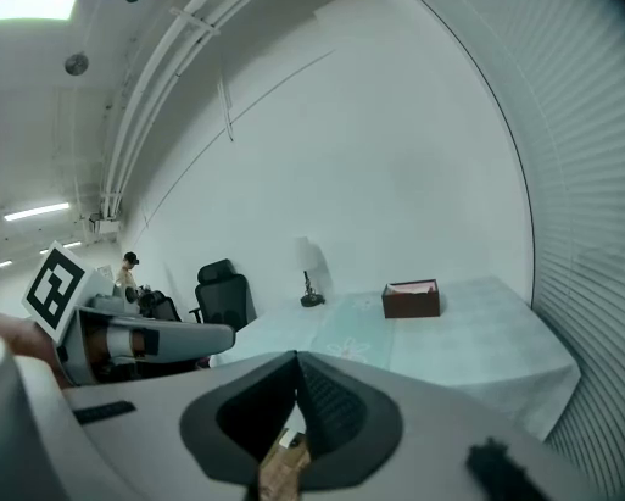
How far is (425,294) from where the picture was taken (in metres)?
0.56

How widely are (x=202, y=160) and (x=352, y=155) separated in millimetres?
1311

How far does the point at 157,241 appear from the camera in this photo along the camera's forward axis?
2.13m

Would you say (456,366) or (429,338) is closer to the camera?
(456,366)

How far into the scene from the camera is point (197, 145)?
1.39 metres

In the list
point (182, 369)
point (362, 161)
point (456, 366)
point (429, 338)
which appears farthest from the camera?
point (362, 161)

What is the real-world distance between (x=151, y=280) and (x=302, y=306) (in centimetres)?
324.6

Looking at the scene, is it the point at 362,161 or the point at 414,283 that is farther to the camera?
the point at 362,161

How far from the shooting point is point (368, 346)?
0.52 m

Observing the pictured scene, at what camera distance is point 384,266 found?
2.943ft

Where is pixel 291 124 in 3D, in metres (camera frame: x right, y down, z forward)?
(-0.112, -0.747, 0.976)

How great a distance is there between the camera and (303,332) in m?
0.71

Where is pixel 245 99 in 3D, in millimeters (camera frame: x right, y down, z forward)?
(-464, -1107, 1078)

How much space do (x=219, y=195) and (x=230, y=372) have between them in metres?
1.53

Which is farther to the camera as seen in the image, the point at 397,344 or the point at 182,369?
the point at 397,344

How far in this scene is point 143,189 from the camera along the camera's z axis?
85.86 inches

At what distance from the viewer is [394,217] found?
0.84 meters

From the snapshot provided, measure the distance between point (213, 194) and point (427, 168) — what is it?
1.48 metres

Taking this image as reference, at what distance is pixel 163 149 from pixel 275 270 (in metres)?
2.15

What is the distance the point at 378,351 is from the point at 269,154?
117.6cm

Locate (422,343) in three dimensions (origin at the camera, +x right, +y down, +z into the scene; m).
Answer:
(0.322, 0.264, 0.460)

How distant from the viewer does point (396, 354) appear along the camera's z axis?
45.3cm

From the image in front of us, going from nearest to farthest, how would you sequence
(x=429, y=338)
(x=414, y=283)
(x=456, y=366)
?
1. (x=456, y=366)
2. (x=429, y=338)
3. (x=414, y=283)
